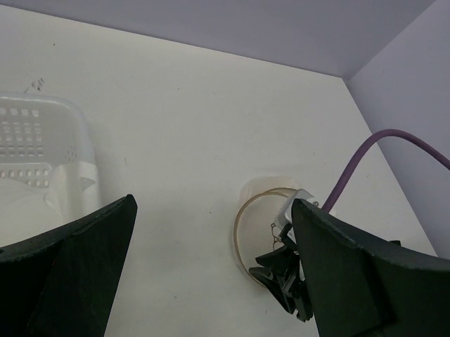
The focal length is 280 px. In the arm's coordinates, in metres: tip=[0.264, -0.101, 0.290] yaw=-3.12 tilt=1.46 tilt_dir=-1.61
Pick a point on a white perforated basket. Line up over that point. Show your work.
White perforated basket: pixel (46, 149)
Where the gripper would land: (127, 284)
Gap right in the picture ≈ -0.143 m
Gap up in the picture ≈ 0.151 m
Picture right, in the arm's axes = (cos(yaw), sin(yaw)) = (cos(-3.12), sin(-3.12)) = (-1.000, -0.022)
Picture up, in the arm's axes = (-sin(yaw), cos(yaw)) = (0.022, -1.000)
Move = gap right · picture right + gap up · picture up = -0.143 · (-1.000, -0.022) + 0.151 · (0.022, -1.000) = (0.146, -0.148) m
Goal = tip + move = (0.264, -0.101) + (0.146, -0.148) = (0.410, -0.249) m
Distance to move = √(0.146² + (-0.148)²) = 0.208 m
Lined up already (within 0.02 m)? 0.208 ≥ 0.02, so no
